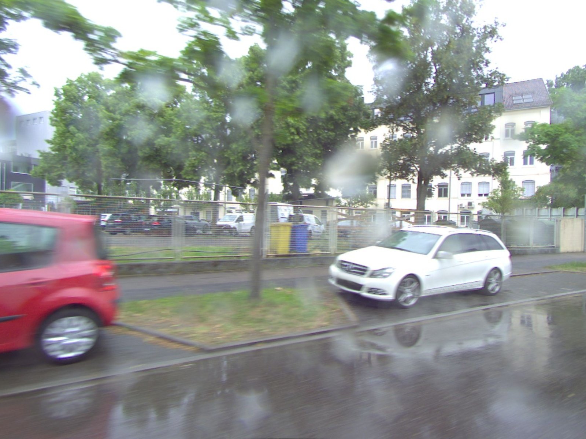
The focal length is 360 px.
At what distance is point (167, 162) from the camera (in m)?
23.8

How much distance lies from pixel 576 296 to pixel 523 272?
324cm

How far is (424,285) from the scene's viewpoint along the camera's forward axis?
7015 mm

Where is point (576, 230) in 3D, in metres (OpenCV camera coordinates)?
(16.52, 0.60, 21.31)

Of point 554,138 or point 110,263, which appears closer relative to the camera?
point 110,263

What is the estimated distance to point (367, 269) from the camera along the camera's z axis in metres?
6.67

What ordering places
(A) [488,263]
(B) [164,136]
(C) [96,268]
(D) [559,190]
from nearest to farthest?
(C) [96,268], (A) [488,263], (B) [164,136], (D) [559,190]

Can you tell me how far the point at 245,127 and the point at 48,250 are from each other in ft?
11.0

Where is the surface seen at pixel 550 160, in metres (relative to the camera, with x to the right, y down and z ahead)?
(11.09, -2.46, 15.73)

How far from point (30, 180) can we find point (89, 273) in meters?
78.6

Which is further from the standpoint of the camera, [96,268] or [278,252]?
[278,252]

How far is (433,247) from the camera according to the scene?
283 inches

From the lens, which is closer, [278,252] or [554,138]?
[278,252]

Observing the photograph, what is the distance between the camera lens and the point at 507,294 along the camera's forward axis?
26.4ft

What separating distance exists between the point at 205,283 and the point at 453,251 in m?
6.24

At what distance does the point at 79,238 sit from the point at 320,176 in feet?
62.9

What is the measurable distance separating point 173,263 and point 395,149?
40.7ft

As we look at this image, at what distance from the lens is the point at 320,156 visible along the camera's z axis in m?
18.8

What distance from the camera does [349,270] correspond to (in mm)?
6996

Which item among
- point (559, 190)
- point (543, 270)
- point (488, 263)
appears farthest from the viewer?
point (559, 190)

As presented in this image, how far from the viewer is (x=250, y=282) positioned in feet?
19.3

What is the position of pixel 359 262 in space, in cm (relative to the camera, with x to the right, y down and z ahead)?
(125, 77, 678)

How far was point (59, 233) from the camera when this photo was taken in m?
3.79
